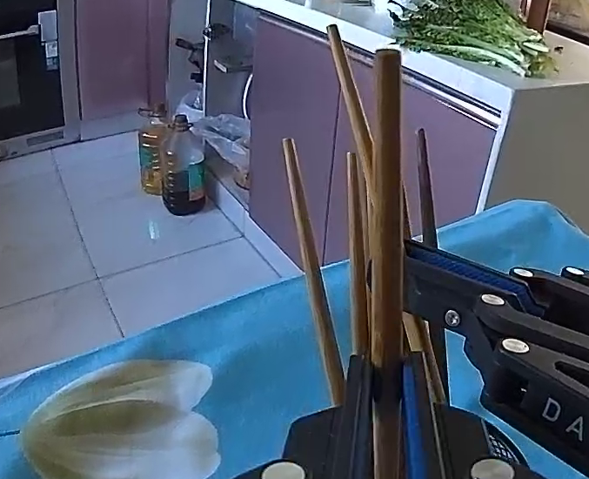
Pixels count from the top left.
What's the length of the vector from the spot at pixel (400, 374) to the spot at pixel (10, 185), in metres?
2.25 m.
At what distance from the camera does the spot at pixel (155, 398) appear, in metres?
0.35 m.
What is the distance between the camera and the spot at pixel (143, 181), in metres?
2.00 m.
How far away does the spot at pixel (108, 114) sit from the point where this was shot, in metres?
2.35 m.
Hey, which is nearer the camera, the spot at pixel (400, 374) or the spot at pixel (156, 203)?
The spot at pixel (400, 374).
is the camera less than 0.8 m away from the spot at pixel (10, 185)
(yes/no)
No.
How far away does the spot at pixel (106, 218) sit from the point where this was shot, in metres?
1.85 m.
